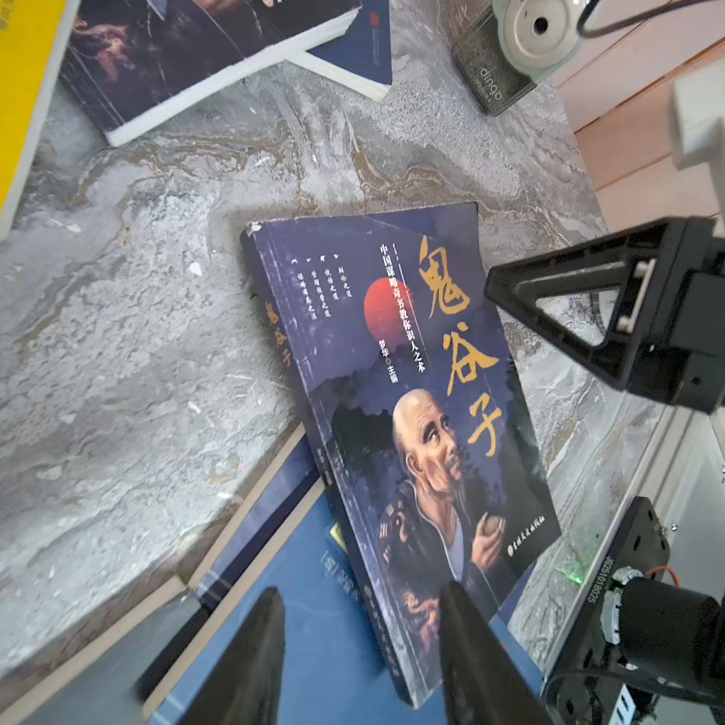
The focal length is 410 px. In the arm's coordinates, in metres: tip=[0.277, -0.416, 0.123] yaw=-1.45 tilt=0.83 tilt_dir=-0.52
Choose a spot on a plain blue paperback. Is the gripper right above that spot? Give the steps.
Plain blue paperback: at (333, 658)
Going straight down, the gripper lands at: (240, 530)
Offset right in the image ≈ 0.041 m
Offset up in the image ≈ -0.054 m
Image right, in the arm's axes = (cos(yaw), sin(yaw)) = (cos(-1.45), sin(-1.45)) = (0.121, -0.993)
Image up, in the arm's axes = (-sin(yaw), cos(yaw)) = (0.993, 0.121)
Move = offset right · image right + offset up · image up = 0.041 · (0.121, -0.993) + (-0.054) · (0.993, 0.121) = (-0.049, -0.047) m
Target = tip + move = (0.277, -0.416) + (-0.049, -0.047) = (0.228, -0.463) m
Distance to move = √((-0.049)² + (-0.047)²) = 0.068 m
Lined up (within 0.02 m)? 0.068 ≥ 0.02, so no
